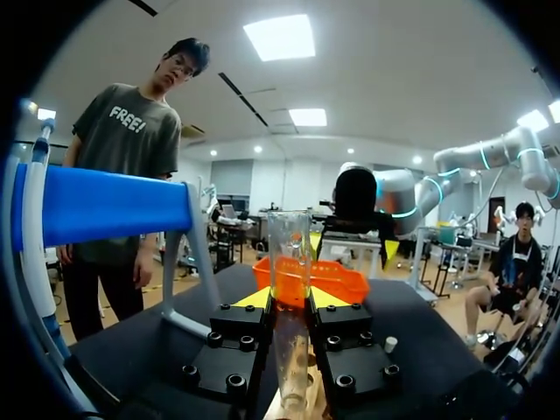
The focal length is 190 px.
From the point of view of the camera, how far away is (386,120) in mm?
2539

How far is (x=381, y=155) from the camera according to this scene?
160.00 inches

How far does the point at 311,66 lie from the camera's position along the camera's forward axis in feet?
5.178

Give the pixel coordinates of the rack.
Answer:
(302, 403)

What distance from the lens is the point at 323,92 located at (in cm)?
210.0

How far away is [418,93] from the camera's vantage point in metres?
1.541

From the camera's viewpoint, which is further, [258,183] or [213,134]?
[258,183]

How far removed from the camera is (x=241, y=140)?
3.961m

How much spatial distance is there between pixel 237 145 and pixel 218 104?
6.264 feet

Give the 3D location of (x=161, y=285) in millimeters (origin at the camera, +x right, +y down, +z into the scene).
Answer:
(-1525, 799, 1732)

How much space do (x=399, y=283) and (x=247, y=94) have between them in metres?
2.811

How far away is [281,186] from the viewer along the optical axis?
5389mm

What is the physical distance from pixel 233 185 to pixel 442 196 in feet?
19.096

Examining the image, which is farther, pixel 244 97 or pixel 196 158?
pixel 196 158

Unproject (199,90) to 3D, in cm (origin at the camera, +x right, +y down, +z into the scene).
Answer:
(-128.7, -183.3, 195.4)

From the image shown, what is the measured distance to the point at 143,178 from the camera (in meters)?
0.166

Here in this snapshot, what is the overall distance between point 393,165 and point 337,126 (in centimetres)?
271.9

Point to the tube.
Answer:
[289,254]

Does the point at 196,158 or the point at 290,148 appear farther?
the point at 196,158
